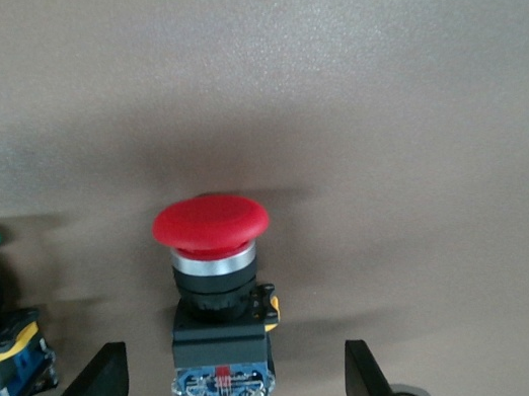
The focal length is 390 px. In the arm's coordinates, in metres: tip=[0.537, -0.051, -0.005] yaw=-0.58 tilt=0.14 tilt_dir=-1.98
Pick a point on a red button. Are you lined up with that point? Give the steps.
Red button: at (209, 228)
Where the gripper would land: (235, 349)
Error right in the picture ≈ -0.007 m
Error up in the picture ≈ 0.060 m
Picture right, in the arm's axes = (cos(yaw), sin(yaw)) = (cos(-0.58), sin(-0.58)) = (0.836, -0.548)
Picture up, in the arm's axes = (-sin(yaw), cos(yaw)) = (0.548, 0.836)
Move = error right · picture right + error up · picture up = -0.007 · (0.836, -0.548) + 0.060 · (0.548, 0.836) = (0.027, 0.054) m
Goal = tip + move = (0.537, -0.051) + (0.027, 0.054) = (0.564, 0.003) m
Length of the move = √(0.027² + 0.054²) = 0.060 m
Lined up (within 0.02 m)? 0.060 ≥ 0.02, so no
